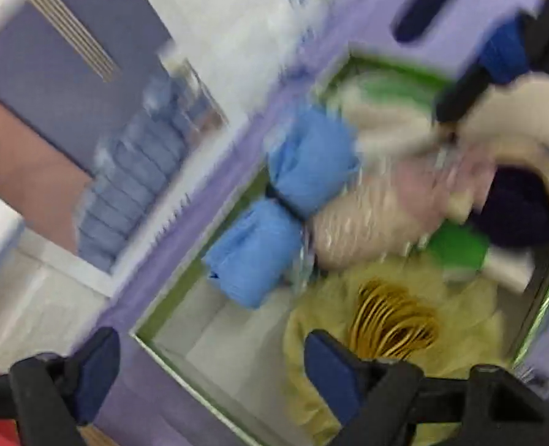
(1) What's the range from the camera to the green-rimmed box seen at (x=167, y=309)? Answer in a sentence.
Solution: It's 12 inches away.
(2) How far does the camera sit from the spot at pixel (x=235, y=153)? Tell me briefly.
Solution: About 17 inches from the camera.
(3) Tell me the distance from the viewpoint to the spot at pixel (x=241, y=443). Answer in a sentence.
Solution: It's 11 inches away.
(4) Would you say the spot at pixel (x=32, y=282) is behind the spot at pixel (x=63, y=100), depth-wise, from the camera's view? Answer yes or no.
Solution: yes
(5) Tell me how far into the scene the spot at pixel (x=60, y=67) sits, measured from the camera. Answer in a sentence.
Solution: I'd say 10 inches.
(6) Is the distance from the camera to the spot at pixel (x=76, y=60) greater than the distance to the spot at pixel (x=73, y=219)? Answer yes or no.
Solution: no
